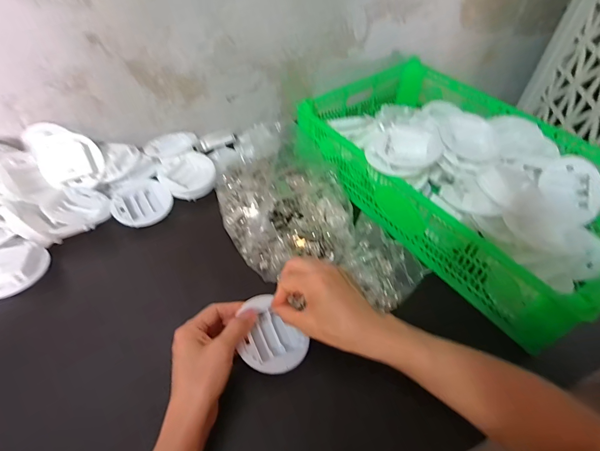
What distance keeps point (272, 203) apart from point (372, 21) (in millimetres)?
389

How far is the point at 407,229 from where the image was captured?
1.629 feet

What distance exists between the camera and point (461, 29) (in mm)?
711

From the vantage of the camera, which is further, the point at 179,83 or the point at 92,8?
the point at 179,83

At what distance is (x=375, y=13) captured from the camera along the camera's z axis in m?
0.62

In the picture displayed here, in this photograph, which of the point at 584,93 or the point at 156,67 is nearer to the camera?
the point at 156,67

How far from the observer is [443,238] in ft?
1.46

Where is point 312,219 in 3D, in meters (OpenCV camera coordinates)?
(0.019, -0.009, 0.530)

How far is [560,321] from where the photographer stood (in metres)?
0.35

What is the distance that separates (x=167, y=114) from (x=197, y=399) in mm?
468

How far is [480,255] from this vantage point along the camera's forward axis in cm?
40.8

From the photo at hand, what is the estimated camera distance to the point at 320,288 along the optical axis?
35.0cm

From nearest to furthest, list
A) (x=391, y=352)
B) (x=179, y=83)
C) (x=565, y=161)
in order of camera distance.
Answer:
(x=391, y=352)
(x=565, y=161)
(x=179, y=83)

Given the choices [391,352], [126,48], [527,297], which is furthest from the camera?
[126,48]

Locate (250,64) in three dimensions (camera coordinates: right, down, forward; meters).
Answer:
(-0.085, -0.278, 0.593)

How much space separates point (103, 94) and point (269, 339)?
450 millimetres

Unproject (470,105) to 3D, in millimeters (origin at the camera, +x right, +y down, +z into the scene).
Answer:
(304, -214, 613)

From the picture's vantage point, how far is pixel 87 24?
18.25 inches

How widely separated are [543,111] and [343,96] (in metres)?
0.49

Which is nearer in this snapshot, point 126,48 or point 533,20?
point 126,48

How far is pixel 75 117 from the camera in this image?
1.769 ft

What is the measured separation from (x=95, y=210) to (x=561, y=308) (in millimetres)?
604

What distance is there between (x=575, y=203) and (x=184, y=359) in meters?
0.52
